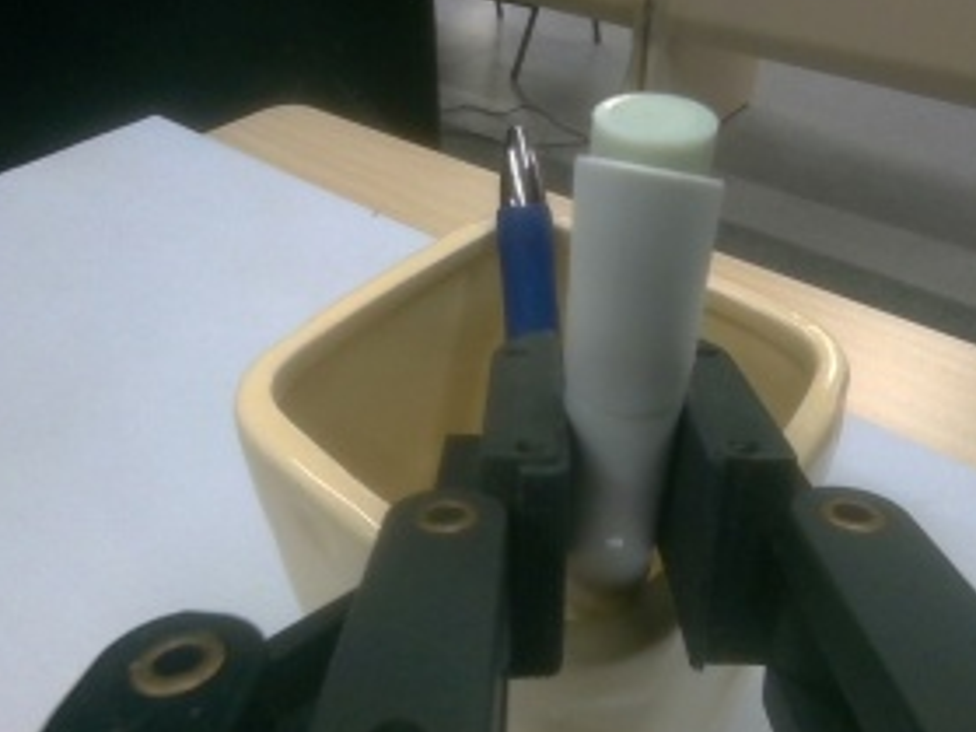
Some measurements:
How far are the pen holder located at 358,394 and the white tube located at 645,218 from each other, in cm? No need to be exact.
about 9 cm
Confirm or deny: the white tube located at 645,218 is wider than 3 cm. Return a boolean.
false
Along its longest axis, how long is the white tube located at 645,218, in cm? No need to be exact.
about 6 cm
From this vantage point, how far off is the pen holder located at 358,394, in cm? No need to be exact.
about 15 cm
